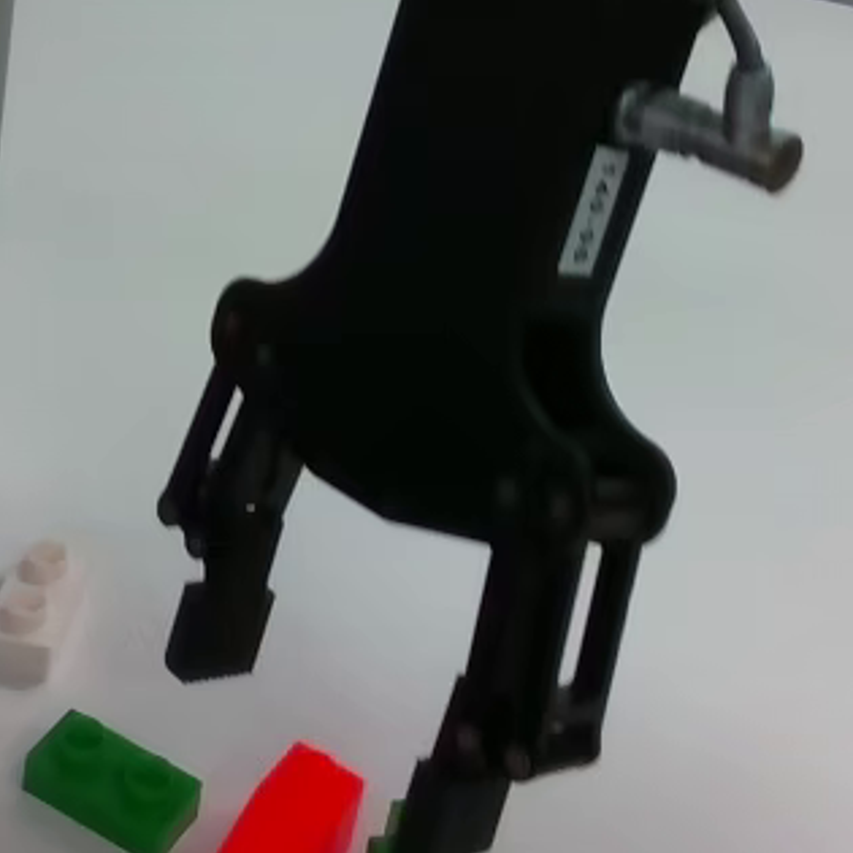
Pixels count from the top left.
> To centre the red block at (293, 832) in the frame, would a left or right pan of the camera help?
Left.
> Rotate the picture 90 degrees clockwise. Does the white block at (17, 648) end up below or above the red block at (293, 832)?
Above.
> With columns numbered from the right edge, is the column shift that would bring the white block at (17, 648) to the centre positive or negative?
Negative.
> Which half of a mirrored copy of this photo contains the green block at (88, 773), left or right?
Right.
